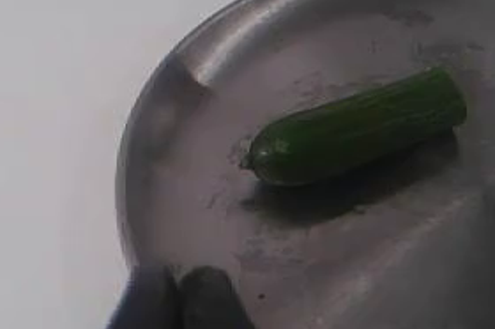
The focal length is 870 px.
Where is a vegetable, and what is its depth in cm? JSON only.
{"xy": [356, 130], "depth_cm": 30.5}
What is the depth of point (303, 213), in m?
0.304
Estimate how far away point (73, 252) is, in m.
0.300
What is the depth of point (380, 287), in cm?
27.9
